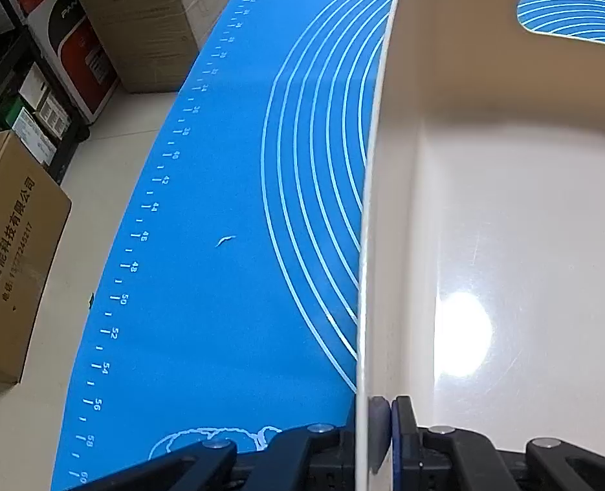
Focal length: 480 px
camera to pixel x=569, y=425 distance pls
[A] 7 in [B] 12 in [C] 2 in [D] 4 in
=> A
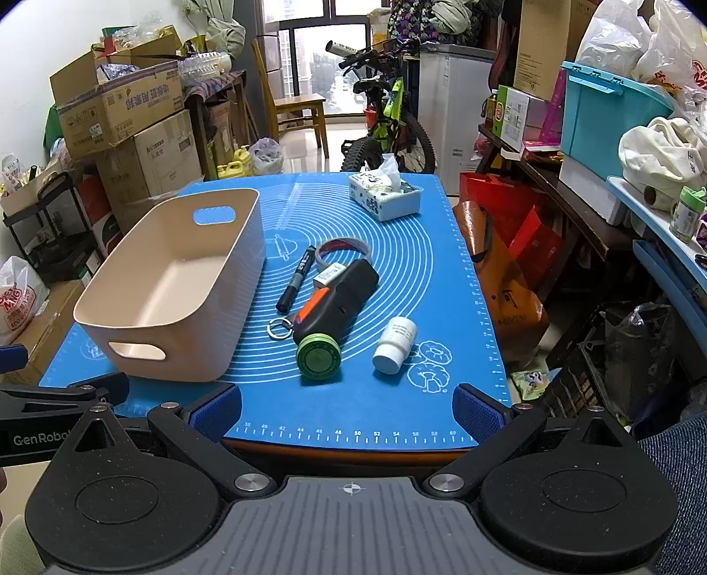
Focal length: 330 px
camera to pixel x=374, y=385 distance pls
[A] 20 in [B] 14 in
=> B
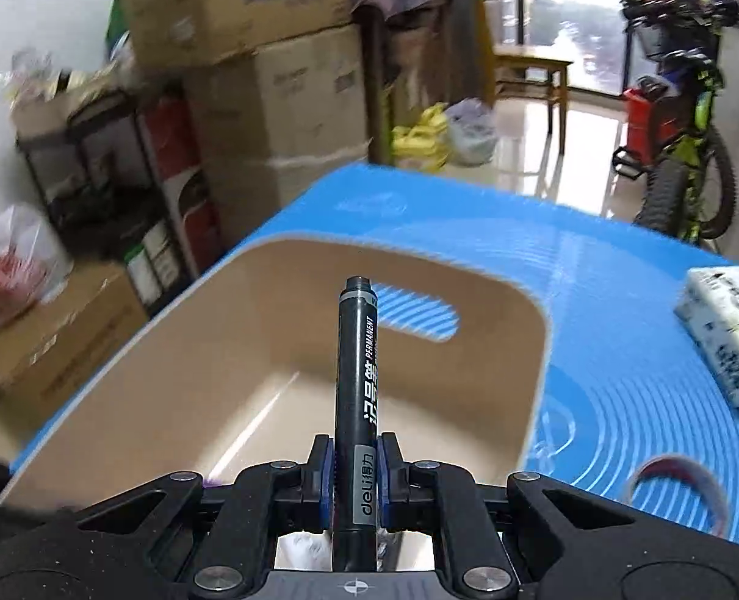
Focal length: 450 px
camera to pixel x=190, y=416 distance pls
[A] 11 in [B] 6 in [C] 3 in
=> A
